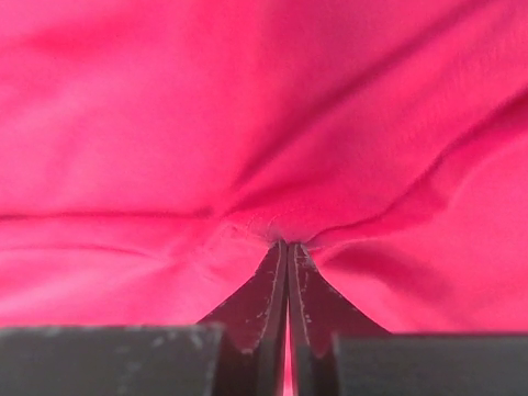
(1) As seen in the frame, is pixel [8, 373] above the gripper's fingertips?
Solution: no
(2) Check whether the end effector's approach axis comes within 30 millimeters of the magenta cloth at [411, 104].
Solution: no
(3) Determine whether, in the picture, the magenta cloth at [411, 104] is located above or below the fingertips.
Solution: above
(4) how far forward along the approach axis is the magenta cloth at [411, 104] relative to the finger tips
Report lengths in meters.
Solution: roughly 0.043 meters
